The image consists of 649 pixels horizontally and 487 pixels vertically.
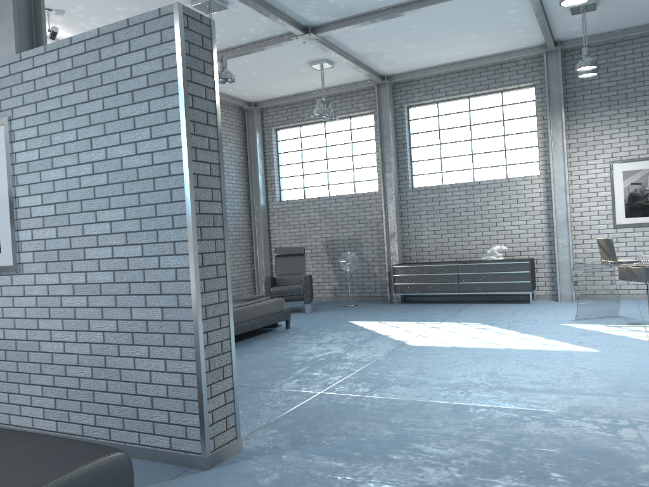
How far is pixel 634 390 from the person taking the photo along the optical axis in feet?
13.0

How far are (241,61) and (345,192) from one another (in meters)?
3.31

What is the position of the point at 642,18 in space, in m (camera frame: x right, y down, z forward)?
(4.43, -3.14, 7.84)

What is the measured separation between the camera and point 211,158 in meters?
3.18

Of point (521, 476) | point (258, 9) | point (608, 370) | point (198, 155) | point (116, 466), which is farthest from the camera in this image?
point (258, 9)

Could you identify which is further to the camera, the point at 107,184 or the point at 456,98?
the point at 456,98

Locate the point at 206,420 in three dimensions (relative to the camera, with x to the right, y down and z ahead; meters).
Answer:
(-0.63, 0.95, 3.02)

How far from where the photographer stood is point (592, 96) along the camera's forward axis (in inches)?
340

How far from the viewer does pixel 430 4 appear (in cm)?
667

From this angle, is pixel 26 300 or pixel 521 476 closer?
pixel 521 476

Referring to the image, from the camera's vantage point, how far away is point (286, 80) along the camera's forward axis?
9.83 meters

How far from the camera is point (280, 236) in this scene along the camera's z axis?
1130 cm

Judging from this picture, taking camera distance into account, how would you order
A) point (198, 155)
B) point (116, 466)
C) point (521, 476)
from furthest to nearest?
point (198, 155) > point (521, 476) > point (116, 466)

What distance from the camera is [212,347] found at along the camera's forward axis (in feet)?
10.2

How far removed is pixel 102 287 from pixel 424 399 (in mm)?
2323

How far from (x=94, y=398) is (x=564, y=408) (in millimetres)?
2968

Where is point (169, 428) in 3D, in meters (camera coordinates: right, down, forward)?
(-0.86, 1.03, 3.12)

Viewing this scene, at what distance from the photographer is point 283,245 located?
11.3 metres

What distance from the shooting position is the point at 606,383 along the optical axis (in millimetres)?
4164

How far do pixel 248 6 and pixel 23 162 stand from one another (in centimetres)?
366

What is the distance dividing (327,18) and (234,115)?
431 centimetres

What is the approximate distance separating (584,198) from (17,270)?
7954 millimetres

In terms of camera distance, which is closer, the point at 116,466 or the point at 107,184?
the point at 116,466
